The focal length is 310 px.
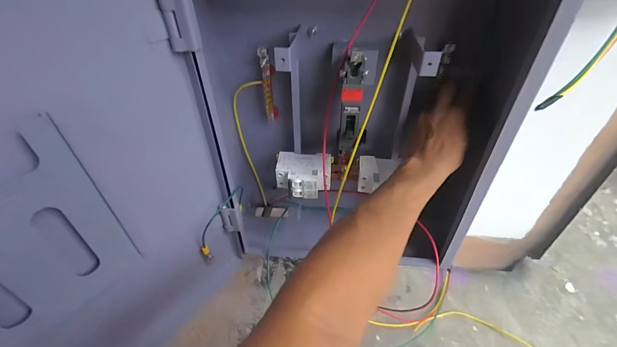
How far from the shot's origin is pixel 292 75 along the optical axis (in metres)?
0.427

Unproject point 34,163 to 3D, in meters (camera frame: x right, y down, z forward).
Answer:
(-0.226, -0.008, 0.254)

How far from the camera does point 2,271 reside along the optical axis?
0.263m

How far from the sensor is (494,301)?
71.1 centimetres

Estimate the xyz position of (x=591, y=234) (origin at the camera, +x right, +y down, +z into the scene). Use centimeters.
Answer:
(73.3, 15.7, 79.8)

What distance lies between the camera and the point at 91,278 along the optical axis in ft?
1.084

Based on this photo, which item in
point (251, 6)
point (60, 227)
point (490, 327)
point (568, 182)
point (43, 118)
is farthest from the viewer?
point (490, 327)

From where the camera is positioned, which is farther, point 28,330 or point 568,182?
point 568,182

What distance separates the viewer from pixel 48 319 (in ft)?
1.019

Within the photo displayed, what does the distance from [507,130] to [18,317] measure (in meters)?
0.529

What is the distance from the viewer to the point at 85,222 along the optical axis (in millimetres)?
305

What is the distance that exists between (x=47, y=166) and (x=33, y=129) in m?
0.034

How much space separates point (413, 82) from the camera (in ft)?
1.352

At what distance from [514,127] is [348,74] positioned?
0.196m

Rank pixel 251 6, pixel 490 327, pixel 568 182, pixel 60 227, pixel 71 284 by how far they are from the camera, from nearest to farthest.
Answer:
1. pixel 60 227
2. pixel 71 284
3. pixel 251 6
4. pixel 568 182
5. pixel 490 327

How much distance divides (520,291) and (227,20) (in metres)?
0.819

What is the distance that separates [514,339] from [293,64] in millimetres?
697

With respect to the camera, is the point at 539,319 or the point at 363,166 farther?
the point at 539,319

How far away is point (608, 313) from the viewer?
661 mm

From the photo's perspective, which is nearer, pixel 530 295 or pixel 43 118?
pixel 43 118

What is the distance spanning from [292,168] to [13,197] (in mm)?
313

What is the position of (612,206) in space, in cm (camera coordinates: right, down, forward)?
(84.8, 9.1, 85.9)

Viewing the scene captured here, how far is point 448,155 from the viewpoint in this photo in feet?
1.241
